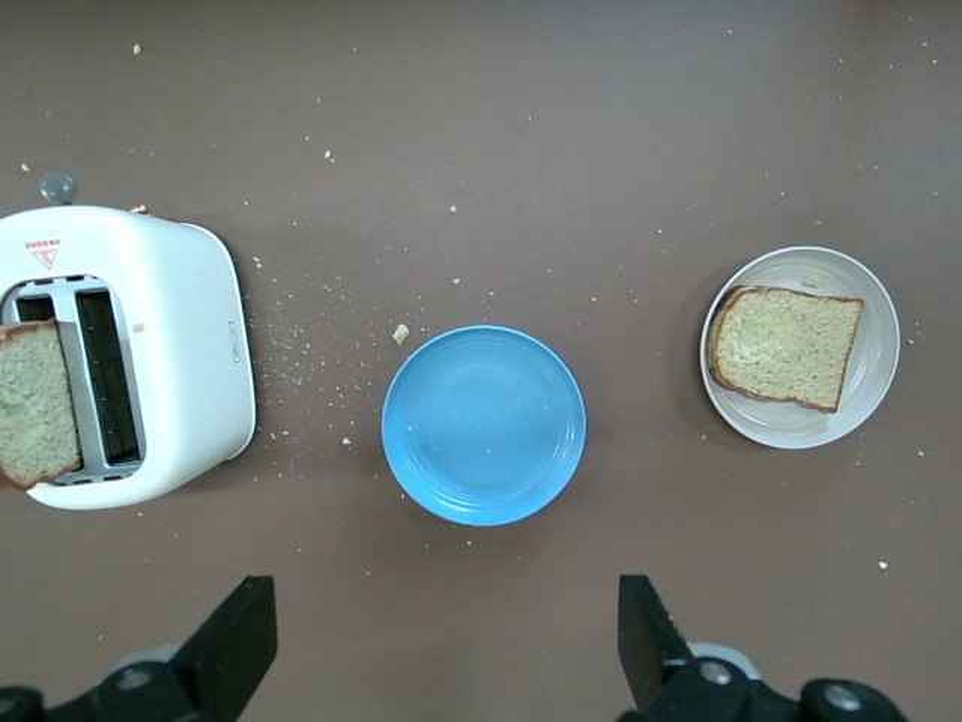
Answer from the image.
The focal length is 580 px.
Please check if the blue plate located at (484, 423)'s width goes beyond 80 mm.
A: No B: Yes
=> B: Yes
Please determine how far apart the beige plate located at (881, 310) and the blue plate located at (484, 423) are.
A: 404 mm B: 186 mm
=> A: 404 mm
